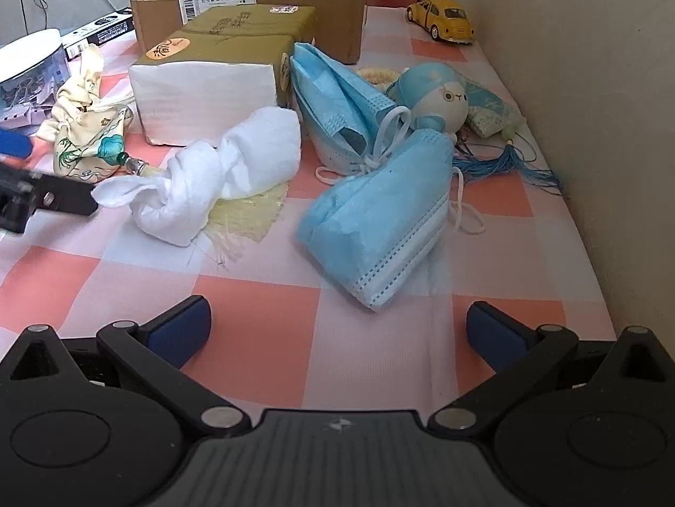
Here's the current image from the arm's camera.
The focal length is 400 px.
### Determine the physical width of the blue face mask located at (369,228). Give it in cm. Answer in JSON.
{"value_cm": 4.4}

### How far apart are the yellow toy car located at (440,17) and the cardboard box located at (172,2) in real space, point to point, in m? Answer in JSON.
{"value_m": 0.288}

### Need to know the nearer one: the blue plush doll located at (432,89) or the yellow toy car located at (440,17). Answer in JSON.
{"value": "blue plush doll"}

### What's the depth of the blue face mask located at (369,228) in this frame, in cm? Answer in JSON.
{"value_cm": 15.4}

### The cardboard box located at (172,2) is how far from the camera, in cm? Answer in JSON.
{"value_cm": 30.7}

